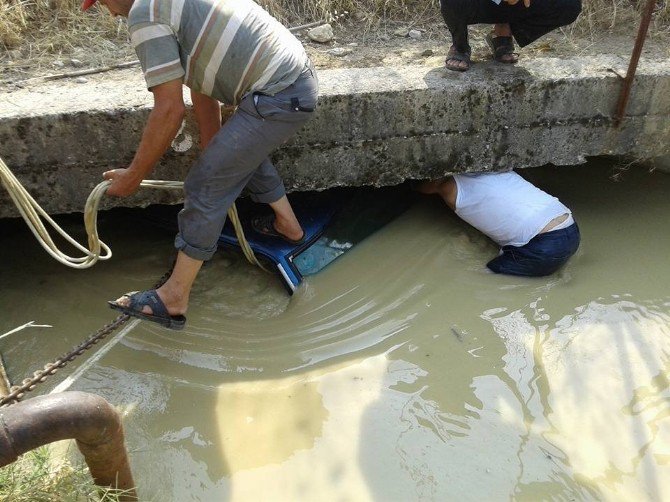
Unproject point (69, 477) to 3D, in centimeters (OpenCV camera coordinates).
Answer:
(-100, 86, 238)

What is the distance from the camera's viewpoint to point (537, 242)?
11.6ft

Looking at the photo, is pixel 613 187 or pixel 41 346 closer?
pixel 41 346

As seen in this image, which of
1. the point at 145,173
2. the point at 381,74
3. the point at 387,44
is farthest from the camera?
the point at 387,44

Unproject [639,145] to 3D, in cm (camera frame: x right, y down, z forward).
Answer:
(180, -62, 374)

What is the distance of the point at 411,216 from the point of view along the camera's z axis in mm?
4027

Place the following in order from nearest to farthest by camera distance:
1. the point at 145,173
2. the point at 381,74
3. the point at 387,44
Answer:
the point at 145,173 < the point at 381,74 < the point at 387,44

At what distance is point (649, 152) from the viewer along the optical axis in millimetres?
3771

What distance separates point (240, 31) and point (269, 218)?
1236 millimetres

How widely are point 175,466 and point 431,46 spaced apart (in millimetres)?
3055

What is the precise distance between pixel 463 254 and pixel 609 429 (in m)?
1.33

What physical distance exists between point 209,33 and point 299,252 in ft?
4.52

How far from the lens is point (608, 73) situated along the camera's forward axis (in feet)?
11.7

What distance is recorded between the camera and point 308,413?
9.44ft

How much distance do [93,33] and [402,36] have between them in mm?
2072

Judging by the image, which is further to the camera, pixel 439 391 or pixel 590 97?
pixel 590 97

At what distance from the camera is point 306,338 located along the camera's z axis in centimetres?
328

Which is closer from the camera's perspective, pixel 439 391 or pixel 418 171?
pixel 439 391

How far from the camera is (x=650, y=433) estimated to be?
8.98 feet

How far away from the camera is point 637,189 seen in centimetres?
427

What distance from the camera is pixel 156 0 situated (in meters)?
2.46

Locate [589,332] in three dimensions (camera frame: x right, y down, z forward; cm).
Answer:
(131, 42, 323)

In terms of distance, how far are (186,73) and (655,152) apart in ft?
9.10
